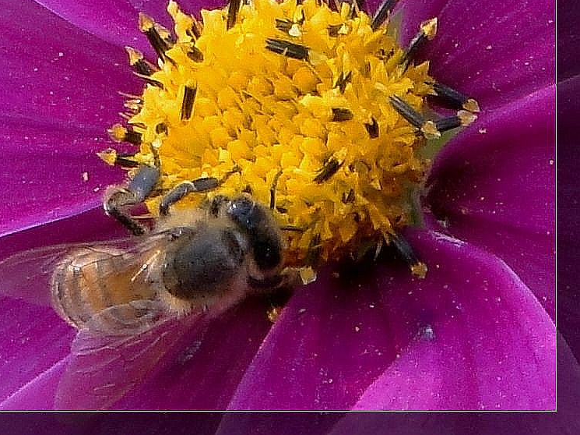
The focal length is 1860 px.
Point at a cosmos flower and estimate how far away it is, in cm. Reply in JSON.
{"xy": [57, 74], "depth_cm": 10.5}
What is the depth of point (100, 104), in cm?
10.4
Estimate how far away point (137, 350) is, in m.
0.09
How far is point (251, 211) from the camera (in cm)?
9.0
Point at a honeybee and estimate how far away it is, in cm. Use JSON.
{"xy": [147, 283], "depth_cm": 8.9}
